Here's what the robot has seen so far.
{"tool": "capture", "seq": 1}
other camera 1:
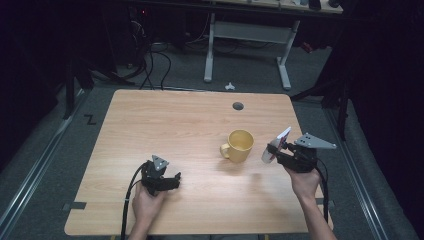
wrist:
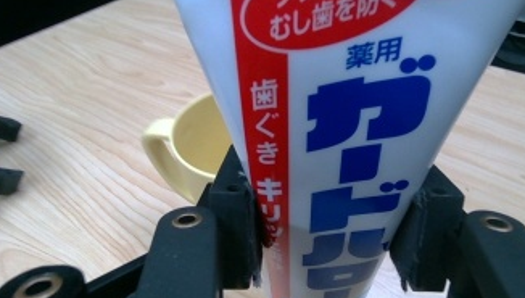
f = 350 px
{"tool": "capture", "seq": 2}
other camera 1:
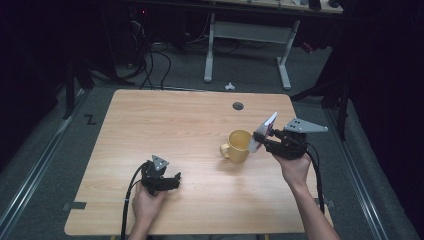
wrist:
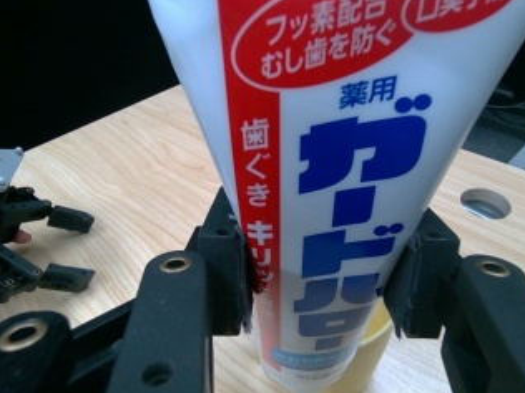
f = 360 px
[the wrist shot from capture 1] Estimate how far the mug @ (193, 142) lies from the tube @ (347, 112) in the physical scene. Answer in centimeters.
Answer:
18.7
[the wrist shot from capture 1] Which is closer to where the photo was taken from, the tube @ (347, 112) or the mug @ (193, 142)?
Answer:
tube
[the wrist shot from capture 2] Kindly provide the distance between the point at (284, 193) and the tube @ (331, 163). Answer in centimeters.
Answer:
1.0
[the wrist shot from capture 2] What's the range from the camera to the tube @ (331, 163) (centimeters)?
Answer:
5.7
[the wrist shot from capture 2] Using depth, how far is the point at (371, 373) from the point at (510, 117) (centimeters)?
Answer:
188.0
